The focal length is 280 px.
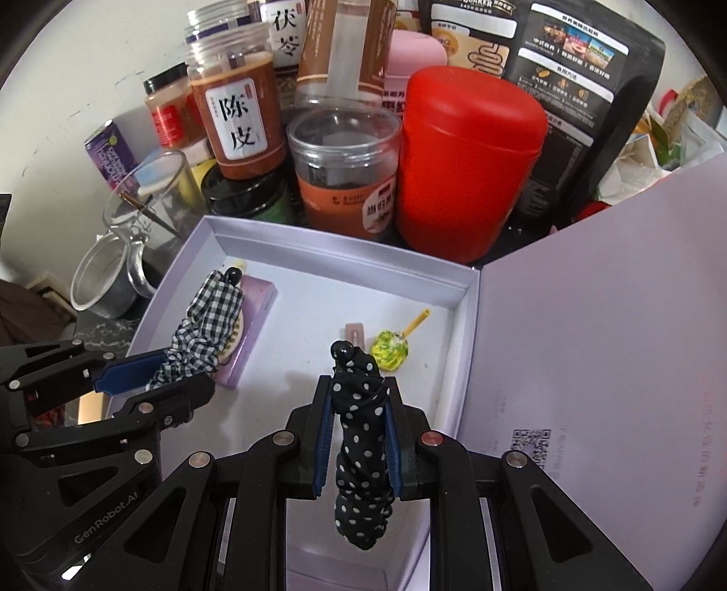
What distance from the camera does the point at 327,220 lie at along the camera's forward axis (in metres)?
0.213

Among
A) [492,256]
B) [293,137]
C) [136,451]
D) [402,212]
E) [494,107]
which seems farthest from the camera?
[492,256]

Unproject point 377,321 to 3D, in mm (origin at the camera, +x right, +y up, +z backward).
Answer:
(15, -9, -215)

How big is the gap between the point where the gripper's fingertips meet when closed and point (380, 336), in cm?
6.3

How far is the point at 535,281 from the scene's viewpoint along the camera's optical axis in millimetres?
124

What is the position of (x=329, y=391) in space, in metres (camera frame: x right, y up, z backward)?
(-0.011, -0.032, -0.108)

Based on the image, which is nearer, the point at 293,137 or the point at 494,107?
the point at 494,107

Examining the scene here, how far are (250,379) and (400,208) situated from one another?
179 millimetres

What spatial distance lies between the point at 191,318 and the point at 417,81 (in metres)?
0.197

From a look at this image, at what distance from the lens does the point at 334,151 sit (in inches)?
6.18

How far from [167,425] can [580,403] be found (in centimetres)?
16.9

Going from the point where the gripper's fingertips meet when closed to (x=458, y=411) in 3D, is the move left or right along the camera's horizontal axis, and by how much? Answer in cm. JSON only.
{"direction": "right", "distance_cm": 5.3}

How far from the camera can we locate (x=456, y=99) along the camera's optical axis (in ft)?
0.386

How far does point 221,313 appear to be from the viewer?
0.139m

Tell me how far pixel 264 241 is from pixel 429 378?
0.164 metres

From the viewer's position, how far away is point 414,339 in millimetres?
207

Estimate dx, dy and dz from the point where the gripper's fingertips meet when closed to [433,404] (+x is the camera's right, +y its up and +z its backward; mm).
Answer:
(52, -30, -57)

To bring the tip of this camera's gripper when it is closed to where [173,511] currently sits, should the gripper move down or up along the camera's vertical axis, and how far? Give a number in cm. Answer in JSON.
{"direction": "down", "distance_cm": 1.7}

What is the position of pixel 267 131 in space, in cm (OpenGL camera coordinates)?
(-6.3, 12.5, -16.0)

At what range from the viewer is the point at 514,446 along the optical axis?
9.5 centimetres

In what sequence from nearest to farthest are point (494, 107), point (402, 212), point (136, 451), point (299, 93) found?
point (136, 451) → point (494, 107) → point (299, 93) → point (402, 212)

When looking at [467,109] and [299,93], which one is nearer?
[467,109]

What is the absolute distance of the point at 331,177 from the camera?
0.575 ft

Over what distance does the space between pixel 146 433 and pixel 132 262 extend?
136mm

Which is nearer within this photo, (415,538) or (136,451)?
(136,451)

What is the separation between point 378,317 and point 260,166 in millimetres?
147

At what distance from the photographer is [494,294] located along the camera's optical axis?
0.493 ft
